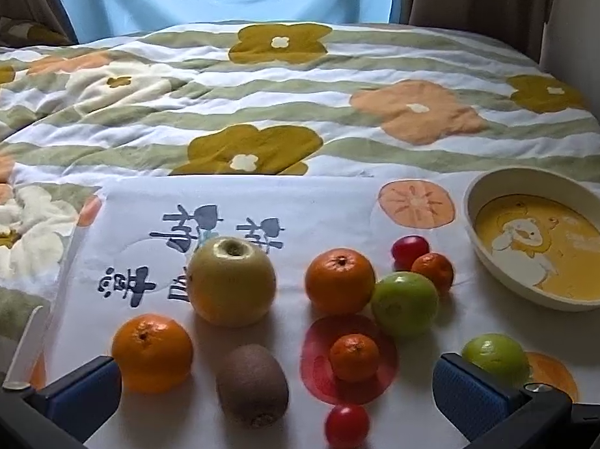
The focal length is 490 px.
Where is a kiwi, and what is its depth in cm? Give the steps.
Location: (250, 378)
Opposite edges: (218, 395), (285, 378)
Apparent size = sqrt((285 - 218)**2 + (395 - 378)**2) = 69 px
Physical size ~ 4.8 cm
Distance = focal length * physical size / apparent size = 490 * 4.8 / 69 = 34.1 cm
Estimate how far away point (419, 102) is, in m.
1.027
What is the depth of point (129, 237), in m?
0.474
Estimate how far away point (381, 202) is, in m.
0.506
